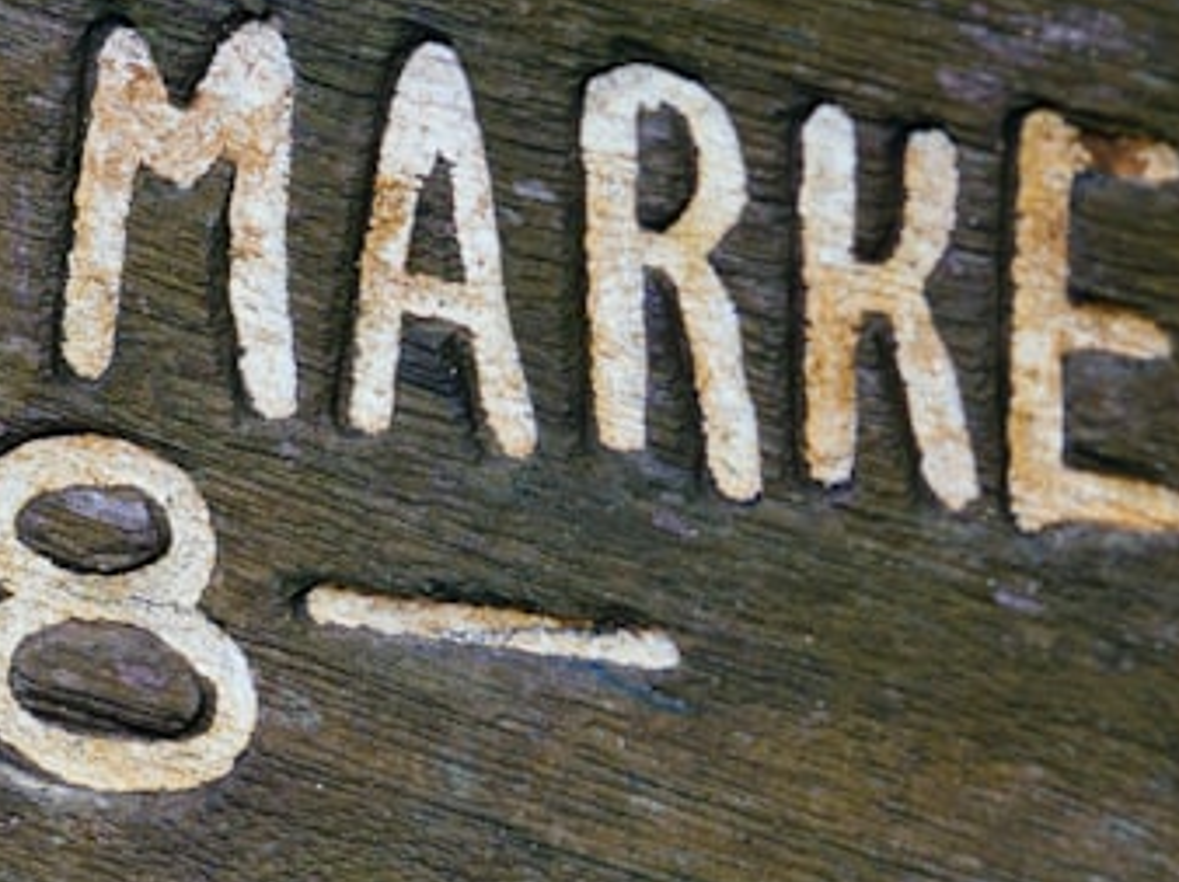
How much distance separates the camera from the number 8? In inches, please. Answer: 27.4 inches
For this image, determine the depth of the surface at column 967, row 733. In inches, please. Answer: 26.5 inches
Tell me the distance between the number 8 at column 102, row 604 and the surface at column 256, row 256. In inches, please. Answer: 2.0 inches
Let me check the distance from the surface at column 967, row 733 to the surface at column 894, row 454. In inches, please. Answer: 1.4 inches
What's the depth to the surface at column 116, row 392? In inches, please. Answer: 27.2 inches
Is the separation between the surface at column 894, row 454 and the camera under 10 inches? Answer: No
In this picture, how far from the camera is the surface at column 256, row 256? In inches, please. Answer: 26.9 inches
